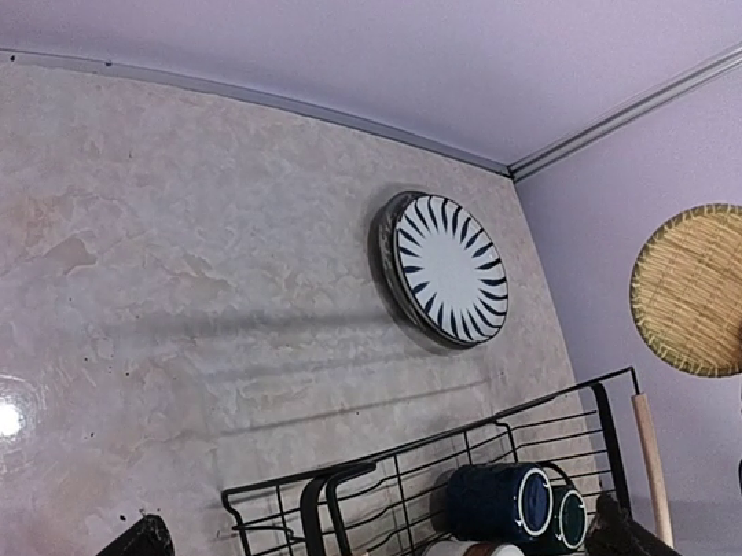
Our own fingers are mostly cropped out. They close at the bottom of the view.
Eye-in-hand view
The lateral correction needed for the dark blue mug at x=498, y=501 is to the right.
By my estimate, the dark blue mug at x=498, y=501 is 0.430 m from the camera.
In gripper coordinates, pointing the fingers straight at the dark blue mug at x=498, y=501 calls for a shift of 0.121 m to the right and 0.273 m down.
